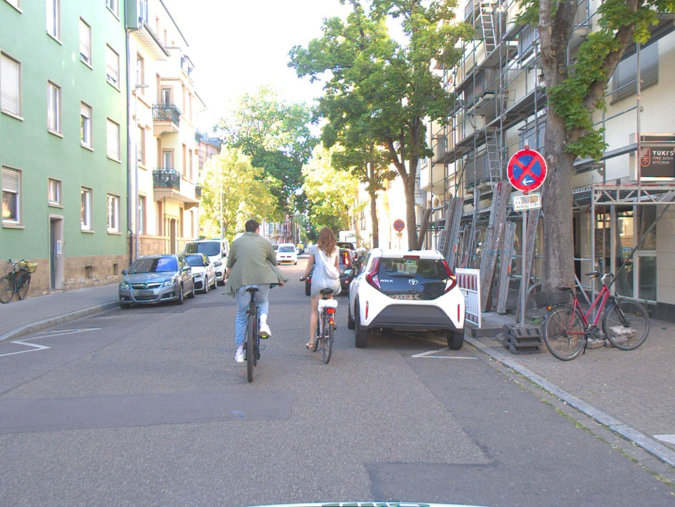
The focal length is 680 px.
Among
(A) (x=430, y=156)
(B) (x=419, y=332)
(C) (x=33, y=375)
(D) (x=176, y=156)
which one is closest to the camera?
(C) (x=33, y=375)

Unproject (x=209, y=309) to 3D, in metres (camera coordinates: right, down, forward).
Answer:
(-3.46, 1.44, 18.47)

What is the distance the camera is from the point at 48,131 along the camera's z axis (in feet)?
71.2

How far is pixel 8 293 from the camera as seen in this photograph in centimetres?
1855

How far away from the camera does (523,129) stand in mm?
18805

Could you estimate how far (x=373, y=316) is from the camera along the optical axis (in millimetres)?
10372

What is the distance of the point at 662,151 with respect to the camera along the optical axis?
12.0 metres

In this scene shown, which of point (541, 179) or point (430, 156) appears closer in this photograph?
point (541, 179)

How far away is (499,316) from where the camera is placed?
51.0 ft

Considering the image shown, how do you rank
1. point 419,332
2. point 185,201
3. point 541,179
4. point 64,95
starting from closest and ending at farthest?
point 541,179 → point 419,332 → point 64,95 → point 185,201

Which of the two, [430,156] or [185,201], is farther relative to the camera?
[185,201]

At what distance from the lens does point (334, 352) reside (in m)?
9.62

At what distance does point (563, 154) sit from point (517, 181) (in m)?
1.12

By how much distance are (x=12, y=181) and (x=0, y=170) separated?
3.17ft

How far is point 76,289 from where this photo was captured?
24.0 m

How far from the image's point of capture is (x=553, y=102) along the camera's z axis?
10483mm

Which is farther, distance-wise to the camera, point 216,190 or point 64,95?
point 216,190

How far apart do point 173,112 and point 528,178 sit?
29196mm

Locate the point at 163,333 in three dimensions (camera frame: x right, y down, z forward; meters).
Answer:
(-3.39, 1.49, 13.31)

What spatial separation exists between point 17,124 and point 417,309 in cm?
1348

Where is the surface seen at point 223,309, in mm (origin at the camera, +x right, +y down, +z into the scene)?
(-3044, 1411, 18176)

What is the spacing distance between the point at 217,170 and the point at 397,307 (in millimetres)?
58680

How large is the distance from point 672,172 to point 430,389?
22.9ft
